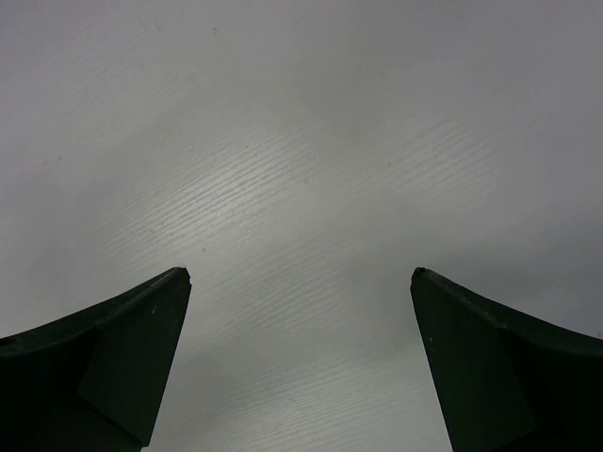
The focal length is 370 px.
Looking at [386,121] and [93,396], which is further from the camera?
[386,121]

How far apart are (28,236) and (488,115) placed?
1.209ft

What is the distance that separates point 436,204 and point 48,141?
1.015 ft

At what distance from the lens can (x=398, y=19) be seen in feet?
0.758

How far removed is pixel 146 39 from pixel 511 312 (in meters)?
0.297

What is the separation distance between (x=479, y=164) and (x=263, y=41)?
0.537ft

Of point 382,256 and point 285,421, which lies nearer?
point 382,256

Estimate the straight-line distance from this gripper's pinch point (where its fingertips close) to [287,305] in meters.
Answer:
0.118

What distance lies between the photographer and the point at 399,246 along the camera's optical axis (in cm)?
23.9

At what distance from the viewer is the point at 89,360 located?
3.19 inches

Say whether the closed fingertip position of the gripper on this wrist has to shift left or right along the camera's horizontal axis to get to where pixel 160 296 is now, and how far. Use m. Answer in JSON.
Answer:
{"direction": "left", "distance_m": 0.045}

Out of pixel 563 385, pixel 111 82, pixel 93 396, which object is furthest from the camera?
pixel 111 82

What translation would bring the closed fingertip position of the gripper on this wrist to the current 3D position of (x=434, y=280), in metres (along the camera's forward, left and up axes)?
(-0.024, -0.046, 0.002)

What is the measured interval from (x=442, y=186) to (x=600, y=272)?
3.95 inches

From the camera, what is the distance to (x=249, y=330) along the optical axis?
270 millimetres

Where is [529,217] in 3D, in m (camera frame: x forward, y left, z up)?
(0.219, -0.137, 0.004)

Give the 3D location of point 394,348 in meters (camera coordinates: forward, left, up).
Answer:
(0.244, -0.063, -0.082)

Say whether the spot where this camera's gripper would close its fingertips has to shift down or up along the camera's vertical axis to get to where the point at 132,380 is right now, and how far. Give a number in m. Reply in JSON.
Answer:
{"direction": "down", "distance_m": 0.023}

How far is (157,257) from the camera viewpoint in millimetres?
286

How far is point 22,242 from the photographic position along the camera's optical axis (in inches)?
12.59

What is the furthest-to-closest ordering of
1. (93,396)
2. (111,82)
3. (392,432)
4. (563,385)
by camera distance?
(111,82) → (392,432) → (93,396) → (563,385)

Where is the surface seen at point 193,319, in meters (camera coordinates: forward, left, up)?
(0.281, 0.079, -0.072)

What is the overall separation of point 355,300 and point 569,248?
0.130m

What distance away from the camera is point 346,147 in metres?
0.244

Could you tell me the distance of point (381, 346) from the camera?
24.6 centimetres

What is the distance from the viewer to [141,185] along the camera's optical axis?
11.24 inches

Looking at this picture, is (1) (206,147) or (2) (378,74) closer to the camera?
(2) (378,74)
